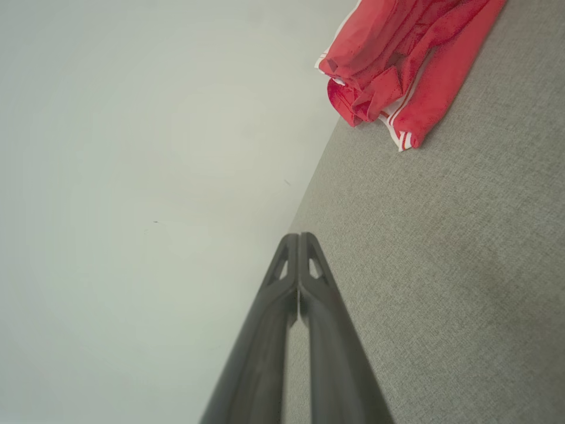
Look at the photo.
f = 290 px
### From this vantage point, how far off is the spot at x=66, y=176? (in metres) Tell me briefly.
The spot at x=66, y=176 lies at roughly 0.567 m from the camera.

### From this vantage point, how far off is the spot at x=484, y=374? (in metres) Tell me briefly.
The spot at x=484, y=374 lies at roughly 0.131 m from the camera.

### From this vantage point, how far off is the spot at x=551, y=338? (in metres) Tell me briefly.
The spot at x=551, y=338 lies at roughly 0.110 m from the camera.

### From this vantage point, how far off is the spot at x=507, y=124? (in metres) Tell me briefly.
The spot at x=507, y=124 lies at roughly 0.168 m from the camera.

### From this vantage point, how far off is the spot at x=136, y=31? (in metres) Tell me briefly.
The spot at x=136, y=31 lies at roughly 0.521 m from the camera.

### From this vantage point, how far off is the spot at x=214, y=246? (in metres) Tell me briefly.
The spot at x=214, y=246 lies at roughly 0.656 m from the camera.

